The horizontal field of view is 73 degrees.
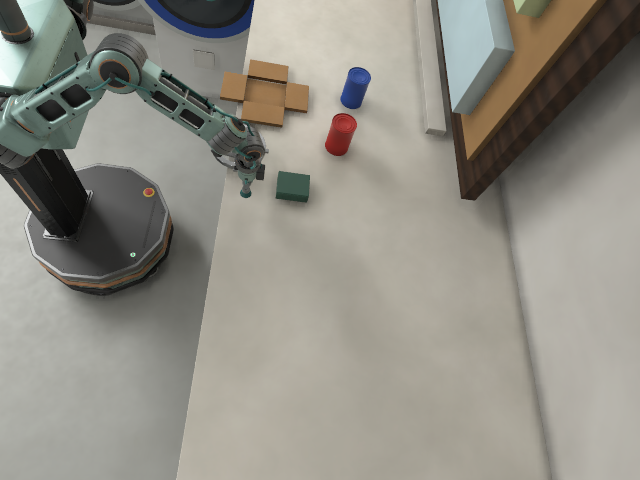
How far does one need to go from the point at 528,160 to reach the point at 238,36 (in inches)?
60.39

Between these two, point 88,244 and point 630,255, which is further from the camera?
point 88,244

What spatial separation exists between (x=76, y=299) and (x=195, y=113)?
1378 mm

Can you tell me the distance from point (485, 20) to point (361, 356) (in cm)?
100.3

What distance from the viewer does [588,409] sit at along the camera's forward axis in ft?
3.42

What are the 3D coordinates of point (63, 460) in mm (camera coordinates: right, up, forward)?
(-983, -845, 1658)

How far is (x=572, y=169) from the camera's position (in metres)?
1.19

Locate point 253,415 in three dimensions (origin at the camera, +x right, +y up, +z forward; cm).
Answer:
(-16.4, -43.3, 106.7)

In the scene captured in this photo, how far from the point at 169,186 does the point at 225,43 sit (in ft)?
2.58

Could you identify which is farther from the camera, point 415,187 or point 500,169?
point 415,187

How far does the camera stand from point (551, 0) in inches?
40.57

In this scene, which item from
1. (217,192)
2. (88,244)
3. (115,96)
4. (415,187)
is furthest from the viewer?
(115,96)

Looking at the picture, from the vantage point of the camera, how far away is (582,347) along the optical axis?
1.08 metres

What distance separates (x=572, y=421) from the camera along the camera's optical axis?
108.9 centimetres

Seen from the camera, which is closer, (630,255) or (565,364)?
(630,255)

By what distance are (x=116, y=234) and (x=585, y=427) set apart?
1.75 metres

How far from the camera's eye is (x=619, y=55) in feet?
3.53

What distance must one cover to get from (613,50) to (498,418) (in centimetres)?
92.9

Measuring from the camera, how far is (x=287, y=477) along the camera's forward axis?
1022 millimetres

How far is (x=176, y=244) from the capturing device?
83.49 inches

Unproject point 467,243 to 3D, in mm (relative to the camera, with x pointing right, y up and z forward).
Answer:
(480, -11, 1409)

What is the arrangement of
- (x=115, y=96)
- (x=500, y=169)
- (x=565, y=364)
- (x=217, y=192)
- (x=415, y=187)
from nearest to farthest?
(x=565, y=364) < (x=500, y=169) < (x=415, y=187) < (x=217, y=192) < (x=115, y=96)

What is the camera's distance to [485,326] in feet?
4.23
